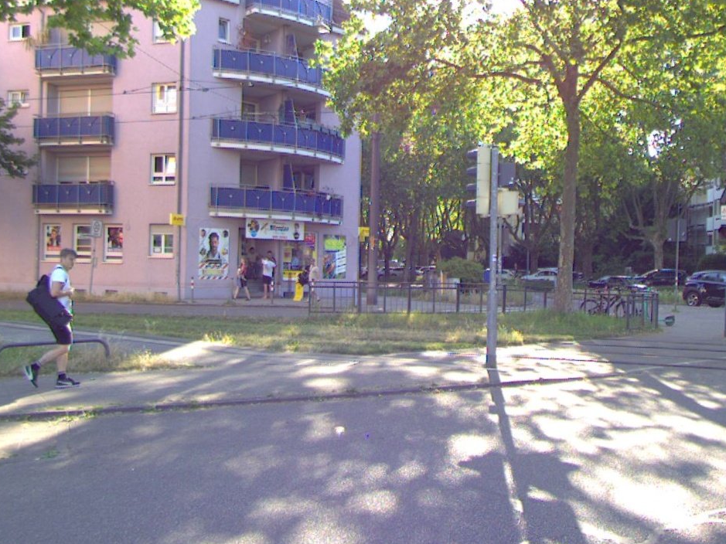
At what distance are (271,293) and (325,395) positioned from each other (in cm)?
2282

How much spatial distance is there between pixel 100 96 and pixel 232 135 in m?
6.08

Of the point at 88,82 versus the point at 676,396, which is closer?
the point at 676,396

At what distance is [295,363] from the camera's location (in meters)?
11.8

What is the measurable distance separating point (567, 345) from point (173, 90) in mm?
21519

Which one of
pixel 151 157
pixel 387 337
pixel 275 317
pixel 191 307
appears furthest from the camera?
pixel 151 157

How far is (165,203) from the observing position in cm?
3094

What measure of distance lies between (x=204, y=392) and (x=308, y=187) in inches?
976

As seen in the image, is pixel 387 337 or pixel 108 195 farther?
pixel 108 195

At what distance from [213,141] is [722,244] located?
2117 inches

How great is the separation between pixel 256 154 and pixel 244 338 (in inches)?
819

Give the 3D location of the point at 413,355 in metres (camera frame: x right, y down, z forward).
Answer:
(0.86, 1.36, 12.87)

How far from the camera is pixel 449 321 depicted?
1957 cm

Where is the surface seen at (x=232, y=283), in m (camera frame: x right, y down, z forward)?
(-5.47, 0.50, 32.28)

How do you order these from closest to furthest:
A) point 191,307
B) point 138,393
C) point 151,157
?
1. point 138,393
2. point 191,307
3. point 151,157

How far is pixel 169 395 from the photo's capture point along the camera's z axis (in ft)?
28.7

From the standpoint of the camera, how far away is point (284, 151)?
3386 cm

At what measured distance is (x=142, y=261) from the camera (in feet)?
103

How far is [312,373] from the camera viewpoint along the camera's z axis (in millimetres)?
10617

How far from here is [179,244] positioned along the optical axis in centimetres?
3078

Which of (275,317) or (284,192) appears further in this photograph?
(284,192)

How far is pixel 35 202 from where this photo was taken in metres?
32.3

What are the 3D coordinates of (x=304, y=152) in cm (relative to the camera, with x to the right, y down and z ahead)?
(-265, -517, 3450)
